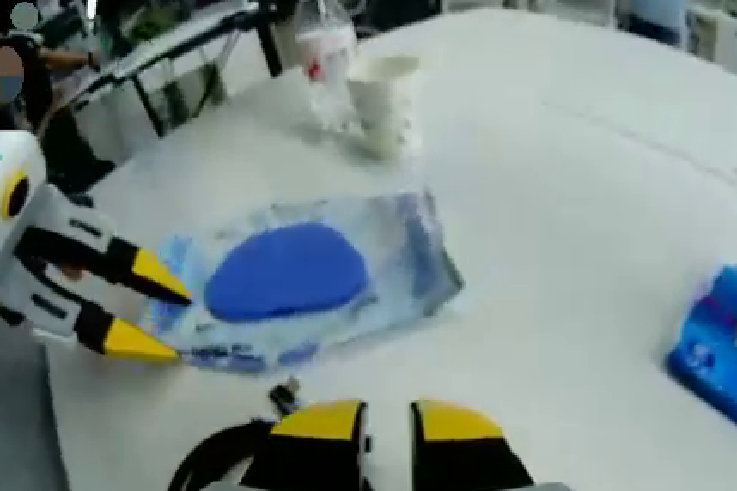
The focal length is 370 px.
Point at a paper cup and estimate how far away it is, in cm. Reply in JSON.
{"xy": [385, 84], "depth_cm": 26.8}
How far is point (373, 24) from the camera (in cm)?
349.0
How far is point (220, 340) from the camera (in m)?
0.210
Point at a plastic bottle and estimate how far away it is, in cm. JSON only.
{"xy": [323, 30], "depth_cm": 30.5}
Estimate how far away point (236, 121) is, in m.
0.480
